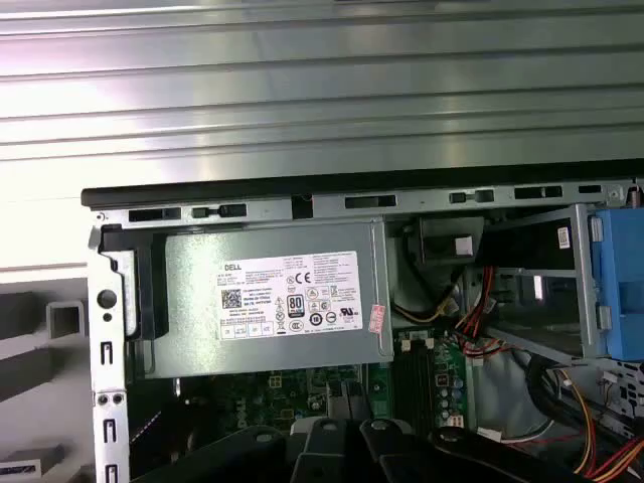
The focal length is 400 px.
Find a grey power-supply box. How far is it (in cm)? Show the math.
Position in the image: (276, 297)
Endpoints: (168, 304), (387, 289)
Apparent span = √((387 − 168)² + (304 − 289)²) = 220 px
Physical span ≈ 11.8 cm
Distance from the camera = focal length × physical span ÷ apparent span = 400 × 11.8 ÷ 220 = 21.5 cm
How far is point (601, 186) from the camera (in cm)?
21.6
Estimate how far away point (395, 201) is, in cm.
21.0
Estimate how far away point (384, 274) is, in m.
0.217
